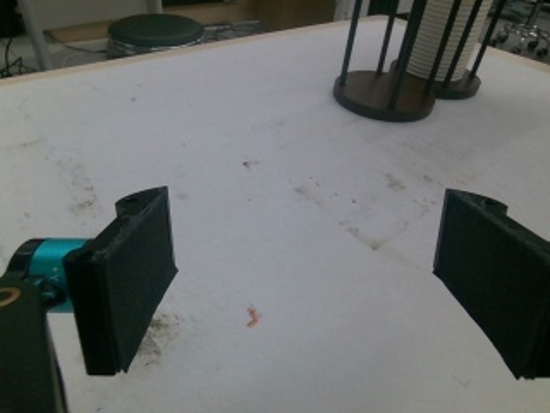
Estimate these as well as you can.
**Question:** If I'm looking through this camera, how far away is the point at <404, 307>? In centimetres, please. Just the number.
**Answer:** 20.3

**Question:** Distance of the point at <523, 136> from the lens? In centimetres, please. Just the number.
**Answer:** 36.9

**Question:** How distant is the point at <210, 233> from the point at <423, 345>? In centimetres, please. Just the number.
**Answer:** 13.5

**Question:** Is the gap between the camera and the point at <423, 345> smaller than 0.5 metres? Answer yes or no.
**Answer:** yes

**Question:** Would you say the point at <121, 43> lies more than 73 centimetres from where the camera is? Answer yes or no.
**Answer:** yes

